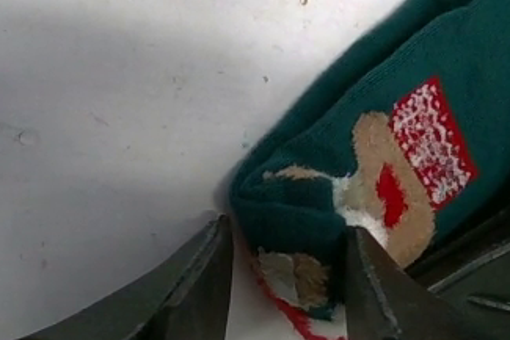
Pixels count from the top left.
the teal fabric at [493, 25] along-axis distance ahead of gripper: 7.7 centimeters
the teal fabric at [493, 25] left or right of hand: right
